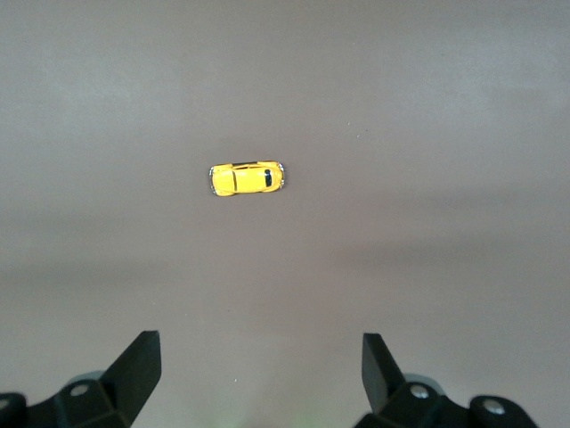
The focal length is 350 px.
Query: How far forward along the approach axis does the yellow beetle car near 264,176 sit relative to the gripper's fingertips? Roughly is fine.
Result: Around 35 cm forward.
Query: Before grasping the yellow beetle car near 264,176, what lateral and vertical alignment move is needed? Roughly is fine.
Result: Jog 2 cm to the left and 8 cm up.
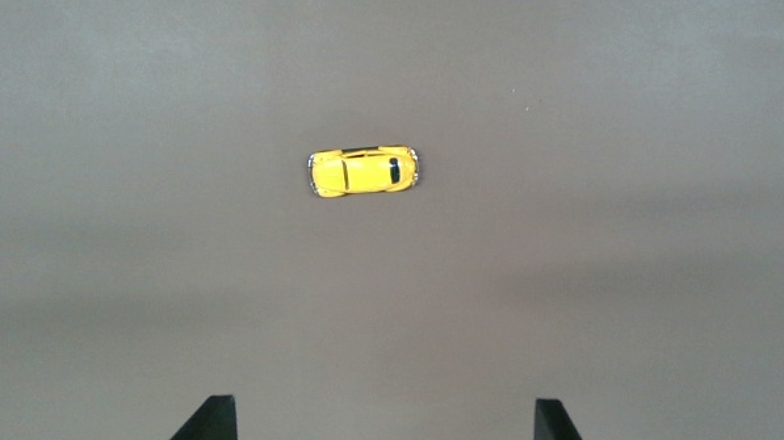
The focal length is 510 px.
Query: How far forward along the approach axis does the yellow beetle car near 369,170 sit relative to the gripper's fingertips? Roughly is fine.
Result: Around 35 cm forward.
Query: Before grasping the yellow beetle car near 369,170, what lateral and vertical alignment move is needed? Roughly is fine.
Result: Jog 4 cm to the left and 7 cm up.
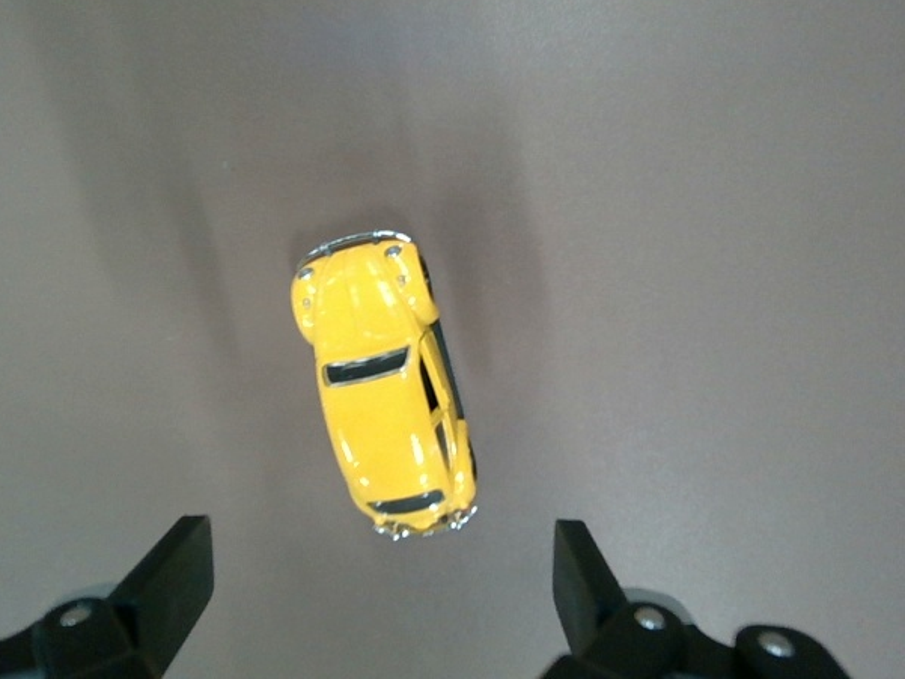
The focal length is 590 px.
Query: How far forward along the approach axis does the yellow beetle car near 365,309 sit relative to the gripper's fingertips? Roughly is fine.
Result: Around 3 cm forward.
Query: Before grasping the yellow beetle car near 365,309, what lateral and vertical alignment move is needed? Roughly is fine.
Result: Jog 1 cm to the left and 6 cm up.
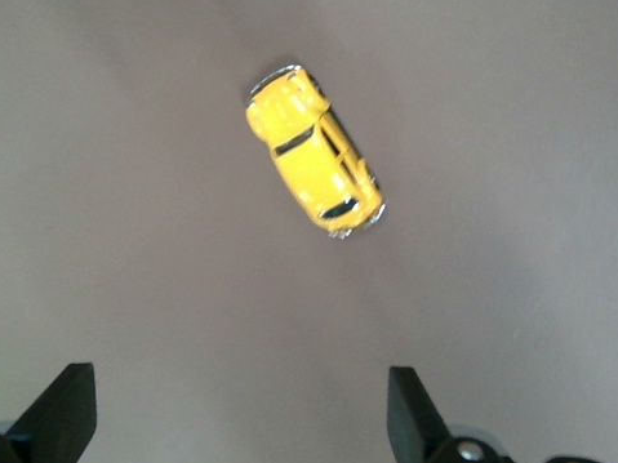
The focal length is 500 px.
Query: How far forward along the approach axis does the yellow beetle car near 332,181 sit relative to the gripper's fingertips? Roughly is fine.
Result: Around 14 cm forward.
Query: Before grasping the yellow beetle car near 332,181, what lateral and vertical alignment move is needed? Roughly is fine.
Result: Jog 4 cm to the right and 5 cm up.
